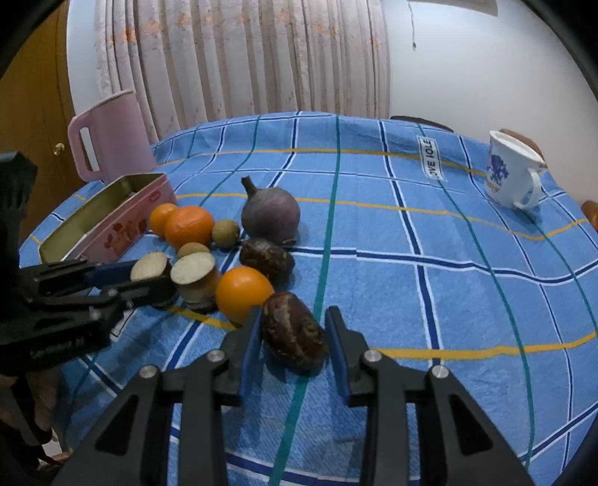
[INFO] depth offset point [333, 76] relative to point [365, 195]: 111.3cm
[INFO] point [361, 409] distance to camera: 9.2cm
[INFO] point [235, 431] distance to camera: 8.8cm
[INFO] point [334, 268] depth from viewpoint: 16.7cm
